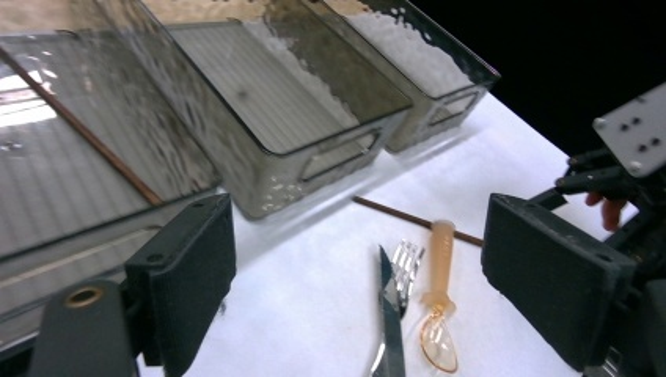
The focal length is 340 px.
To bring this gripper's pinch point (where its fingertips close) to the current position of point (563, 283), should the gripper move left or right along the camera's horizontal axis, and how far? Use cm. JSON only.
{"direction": "right", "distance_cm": 3.9}

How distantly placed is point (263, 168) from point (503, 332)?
229 millimetres

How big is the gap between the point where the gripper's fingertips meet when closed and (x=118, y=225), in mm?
107

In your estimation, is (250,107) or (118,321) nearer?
(118,321)

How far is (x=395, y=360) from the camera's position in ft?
0.723

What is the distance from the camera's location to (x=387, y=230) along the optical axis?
0.296m

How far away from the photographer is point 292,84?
1.230 ft

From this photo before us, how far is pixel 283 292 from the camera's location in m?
0.231

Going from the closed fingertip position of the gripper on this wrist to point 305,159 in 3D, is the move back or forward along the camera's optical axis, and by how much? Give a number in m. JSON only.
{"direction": "forward", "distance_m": 0.112}

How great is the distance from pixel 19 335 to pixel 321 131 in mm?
261

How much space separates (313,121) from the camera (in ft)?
1.139

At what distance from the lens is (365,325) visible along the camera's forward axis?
0.237 m

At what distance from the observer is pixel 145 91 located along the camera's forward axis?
0.218 meters

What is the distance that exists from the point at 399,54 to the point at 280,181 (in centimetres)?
33.7

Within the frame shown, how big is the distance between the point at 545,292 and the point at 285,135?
272 mm

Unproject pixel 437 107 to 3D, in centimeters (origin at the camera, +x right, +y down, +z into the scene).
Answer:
(10.1, -7.9, 32.9)

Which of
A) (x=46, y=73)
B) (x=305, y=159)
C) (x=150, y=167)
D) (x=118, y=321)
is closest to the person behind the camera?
(x=118, y=321)

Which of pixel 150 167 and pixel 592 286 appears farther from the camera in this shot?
pixel 150 167

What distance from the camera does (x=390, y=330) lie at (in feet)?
0.763

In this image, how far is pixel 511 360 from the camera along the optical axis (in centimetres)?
25.9

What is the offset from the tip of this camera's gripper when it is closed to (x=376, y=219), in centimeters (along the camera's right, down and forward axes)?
(2.8, 1.9, 18.6)

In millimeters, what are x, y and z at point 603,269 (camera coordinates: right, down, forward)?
(50, 15, 62)

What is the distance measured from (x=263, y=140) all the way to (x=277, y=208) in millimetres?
77

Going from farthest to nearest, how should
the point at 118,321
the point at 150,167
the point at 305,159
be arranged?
the point at 150,167 > the point at 305,159 > the point at 118,321

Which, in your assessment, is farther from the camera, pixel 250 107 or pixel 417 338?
pixel 250 107

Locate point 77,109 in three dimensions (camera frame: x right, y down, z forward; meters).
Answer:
(-0.197, -0.062, 0.260)

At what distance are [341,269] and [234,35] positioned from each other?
0.990 ft
